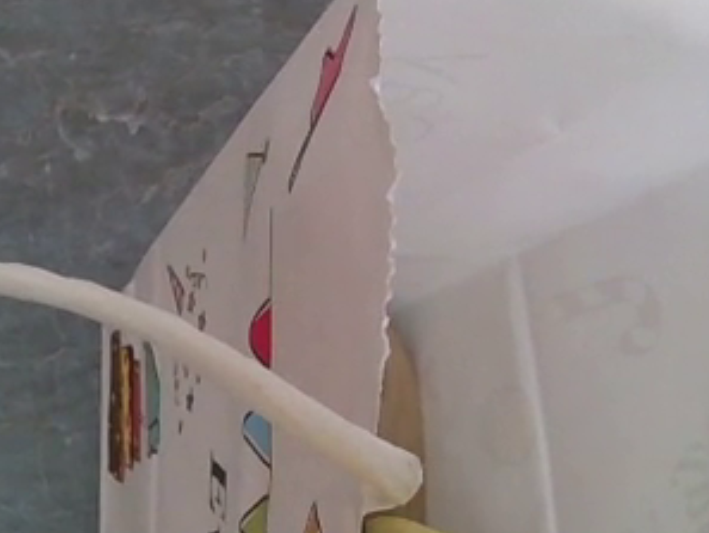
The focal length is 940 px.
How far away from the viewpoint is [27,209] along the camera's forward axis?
0.38m

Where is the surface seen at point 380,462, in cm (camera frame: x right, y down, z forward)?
(0.3, 2.0, 10.0)

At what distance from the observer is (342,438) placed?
0.10m

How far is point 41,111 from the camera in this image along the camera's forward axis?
0.39m

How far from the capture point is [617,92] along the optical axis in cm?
16.0

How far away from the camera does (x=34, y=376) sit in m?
0.36

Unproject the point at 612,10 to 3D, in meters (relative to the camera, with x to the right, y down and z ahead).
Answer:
(0.038, -0.038, 0.138)

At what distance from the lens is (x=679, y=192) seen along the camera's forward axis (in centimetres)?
18.9

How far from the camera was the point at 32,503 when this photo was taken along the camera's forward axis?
347 millimetres

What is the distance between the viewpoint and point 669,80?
15.8cm

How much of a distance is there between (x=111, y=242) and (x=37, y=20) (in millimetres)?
107

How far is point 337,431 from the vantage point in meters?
0.10

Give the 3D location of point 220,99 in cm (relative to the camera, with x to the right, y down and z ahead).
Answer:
(-5.9, -7.5, 41.6)
